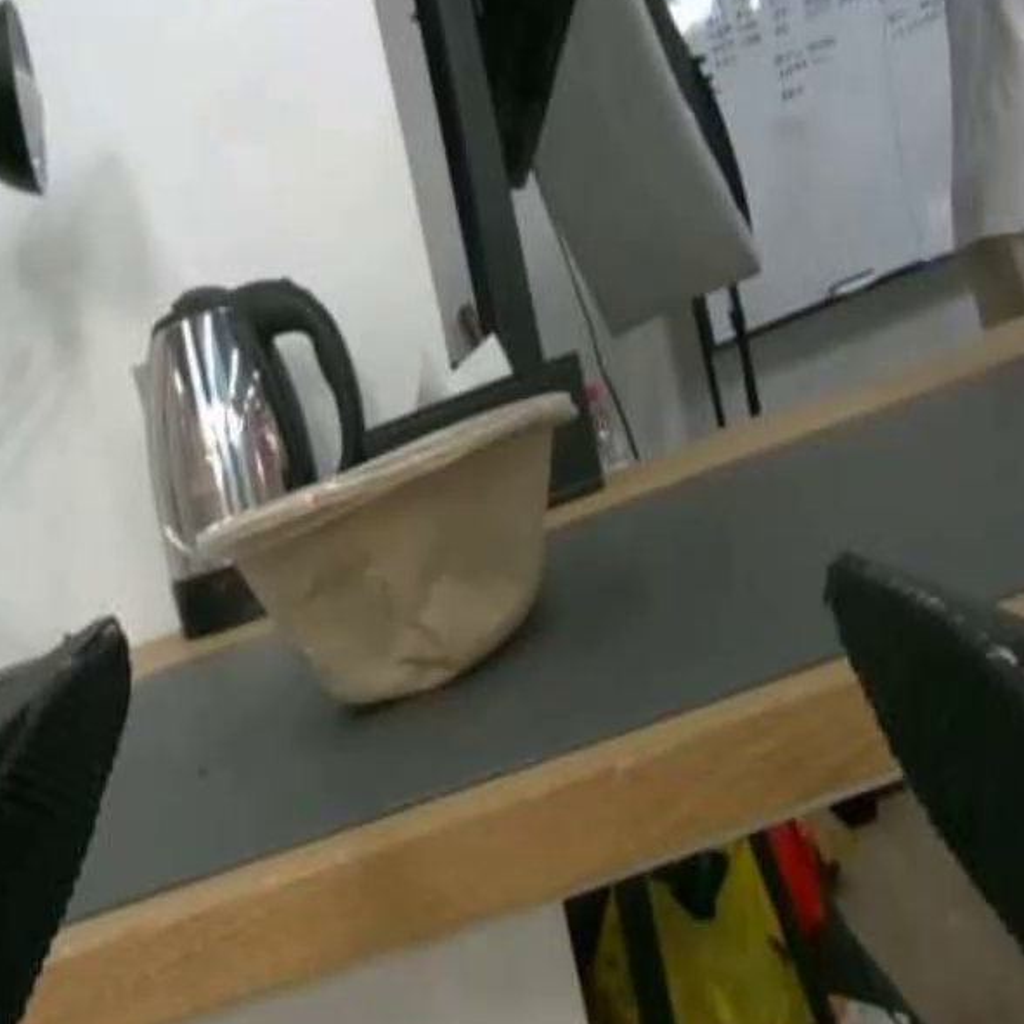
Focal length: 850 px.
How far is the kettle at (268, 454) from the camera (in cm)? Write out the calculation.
Actual size ≈ 19.9 cm
Edge pixels: (151, 467), (363, 444)
Apparent size = √((363 − 151)² + (467 − 444)²) = 213 px
Distance from the camera = focal length × actual size ÷ apparent size = 850 × 19.9 ÷ 213 = 79.4 cm
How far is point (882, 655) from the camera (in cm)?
10.9
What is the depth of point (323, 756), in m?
0.329
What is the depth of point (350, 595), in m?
0.318
